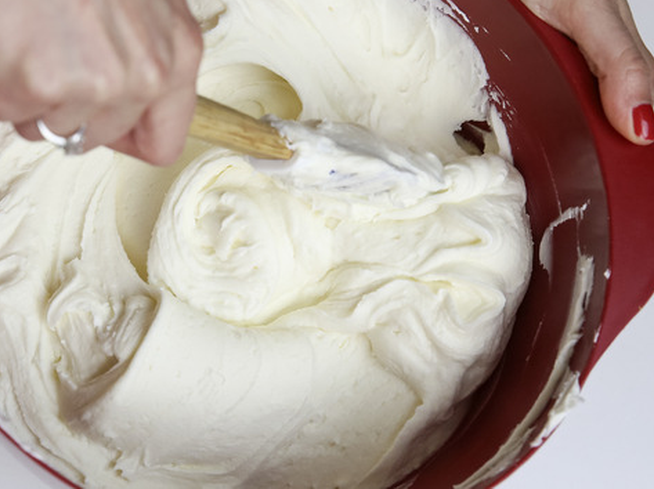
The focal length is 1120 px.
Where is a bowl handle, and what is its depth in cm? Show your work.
Pixel: (627, 203)
Endpoints: (571, 40), (643, 305)
Apparent size = sqrt((643 - 571)^2 + (305 - 40)^2) = 275 px
Real size: about 13.1 cm
Distance from the camera = focal length * real size / apparent size = 1120 * 13.1 / 275 = 53.4 cm
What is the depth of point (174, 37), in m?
0.429
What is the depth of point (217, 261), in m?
0.615
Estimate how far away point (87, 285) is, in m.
0.603
